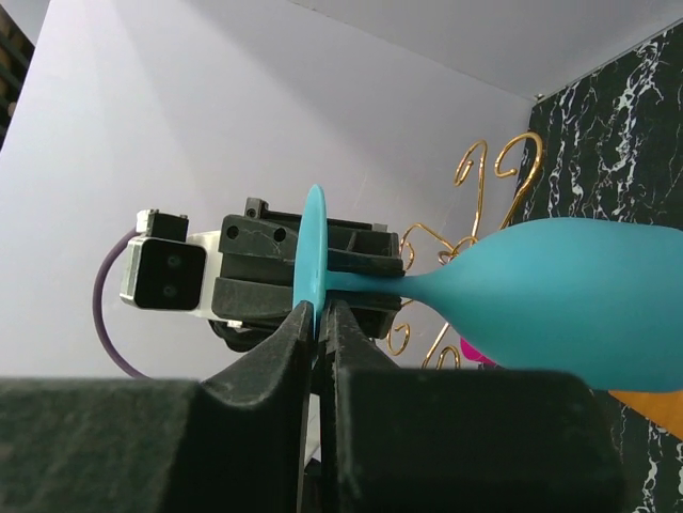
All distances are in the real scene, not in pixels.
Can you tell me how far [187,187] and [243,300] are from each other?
59.1 centimetres

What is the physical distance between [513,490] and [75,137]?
855mm

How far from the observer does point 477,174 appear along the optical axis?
0.905 meters

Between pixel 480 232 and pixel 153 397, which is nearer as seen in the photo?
pixel 153 397

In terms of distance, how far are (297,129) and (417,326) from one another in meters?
0.458

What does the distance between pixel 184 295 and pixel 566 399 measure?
0.250 meters

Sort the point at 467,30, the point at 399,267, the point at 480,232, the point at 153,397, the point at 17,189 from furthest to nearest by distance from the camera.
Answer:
the point at 480,232 > the point at 467,30 > the point at 17,189 > the point at 399,267 > the point at 153,397

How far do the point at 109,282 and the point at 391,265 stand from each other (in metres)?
0.693

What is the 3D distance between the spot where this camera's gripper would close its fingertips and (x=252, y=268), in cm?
9.7

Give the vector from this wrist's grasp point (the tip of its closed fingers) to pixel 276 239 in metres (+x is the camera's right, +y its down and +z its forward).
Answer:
(-0.028, -0.028, 0.082)

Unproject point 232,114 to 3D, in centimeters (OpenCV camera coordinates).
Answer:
(-20.5, -27.1, 77.9)

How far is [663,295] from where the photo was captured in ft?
0.510

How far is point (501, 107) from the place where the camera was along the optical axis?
3.041ft

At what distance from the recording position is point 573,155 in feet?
2.466

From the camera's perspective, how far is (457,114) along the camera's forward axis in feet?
2.947

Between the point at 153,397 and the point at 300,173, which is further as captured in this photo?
the point at 300,173

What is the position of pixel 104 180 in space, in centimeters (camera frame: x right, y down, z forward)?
(-41.2, -13.9, 72.0)

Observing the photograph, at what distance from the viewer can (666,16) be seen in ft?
2.071

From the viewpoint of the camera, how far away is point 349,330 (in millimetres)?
109

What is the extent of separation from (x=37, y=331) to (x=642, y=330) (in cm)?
82.3

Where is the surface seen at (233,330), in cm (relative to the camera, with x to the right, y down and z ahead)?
(-8.3, 5.4, 32.0)

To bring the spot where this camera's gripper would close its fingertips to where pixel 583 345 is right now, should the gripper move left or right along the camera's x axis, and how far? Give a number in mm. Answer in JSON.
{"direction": "right", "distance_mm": 103}

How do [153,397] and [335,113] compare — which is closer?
[153,397]

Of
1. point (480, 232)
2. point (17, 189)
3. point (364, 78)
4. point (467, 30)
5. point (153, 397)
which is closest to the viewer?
point (153, 397)

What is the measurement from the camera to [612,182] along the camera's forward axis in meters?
0.651

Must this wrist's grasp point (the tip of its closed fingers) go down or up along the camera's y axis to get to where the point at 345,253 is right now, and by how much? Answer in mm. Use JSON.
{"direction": "up", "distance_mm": 20}

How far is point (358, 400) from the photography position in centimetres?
3.9
